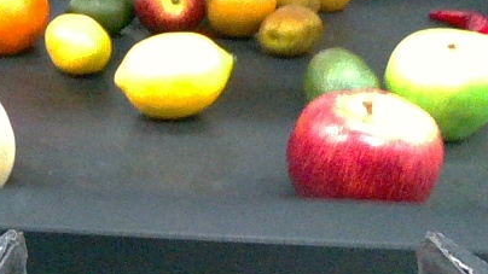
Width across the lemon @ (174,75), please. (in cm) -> 7.6 centimetres
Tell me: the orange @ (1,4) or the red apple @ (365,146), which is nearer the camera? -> The red apple
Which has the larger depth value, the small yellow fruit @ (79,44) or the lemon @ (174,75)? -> The small yellow fruit
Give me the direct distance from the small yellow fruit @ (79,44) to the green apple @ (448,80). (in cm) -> 30.1 centimetres
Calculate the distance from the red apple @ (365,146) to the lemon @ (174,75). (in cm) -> 16.6 centimetres
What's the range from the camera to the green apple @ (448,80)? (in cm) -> 32.4 centimetres
